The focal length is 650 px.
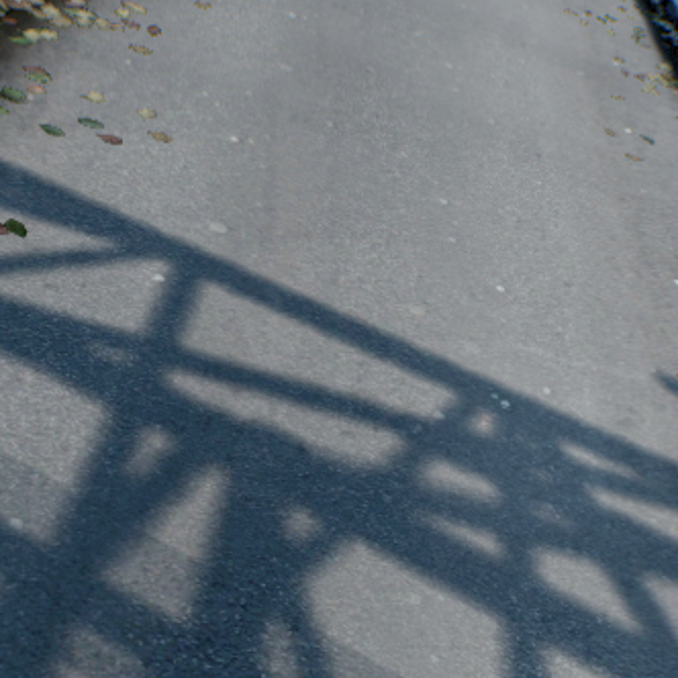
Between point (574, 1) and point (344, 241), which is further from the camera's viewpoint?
point (574, 1)

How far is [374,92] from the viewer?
6578 millimetres

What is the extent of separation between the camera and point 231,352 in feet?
12.0

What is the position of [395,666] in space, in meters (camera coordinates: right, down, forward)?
(0.24, 1.40, 2.62)

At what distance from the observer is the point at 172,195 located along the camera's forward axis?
4.54m

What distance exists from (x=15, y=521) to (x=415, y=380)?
2.33 metres

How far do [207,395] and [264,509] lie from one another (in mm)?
730

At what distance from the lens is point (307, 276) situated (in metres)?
4.34

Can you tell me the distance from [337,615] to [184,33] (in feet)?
17.9

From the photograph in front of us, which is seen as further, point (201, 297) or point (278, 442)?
point (201, 297)

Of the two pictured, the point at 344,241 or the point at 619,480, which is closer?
the point at 619,480

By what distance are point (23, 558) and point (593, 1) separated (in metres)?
11.4

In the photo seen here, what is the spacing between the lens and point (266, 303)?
13.3 feet

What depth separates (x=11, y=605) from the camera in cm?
233

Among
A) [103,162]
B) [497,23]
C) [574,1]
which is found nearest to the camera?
[103,162]

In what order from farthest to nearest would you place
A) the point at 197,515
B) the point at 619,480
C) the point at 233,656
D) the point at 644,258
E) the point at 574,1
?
the point at 574,1, the point at 644,258, the point at 619,480, the point at 197,515, the point at 233,656

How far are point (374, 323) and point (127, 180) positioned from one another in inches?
75.7

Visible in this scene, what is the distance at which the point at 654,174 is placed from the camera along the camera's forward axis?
7112 millimetres

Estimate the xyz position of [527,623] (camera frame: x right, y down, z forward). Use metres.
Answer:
(0.89, 1.35, 2.97)

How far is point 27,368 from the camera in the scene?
3.17 meters

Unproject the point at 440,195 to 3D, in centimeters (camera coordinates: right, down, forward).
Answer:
(78, -109, 559)

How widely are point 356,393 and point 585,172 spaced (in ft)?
13.4

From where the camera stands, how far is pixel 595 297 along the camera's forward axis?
5.18 m
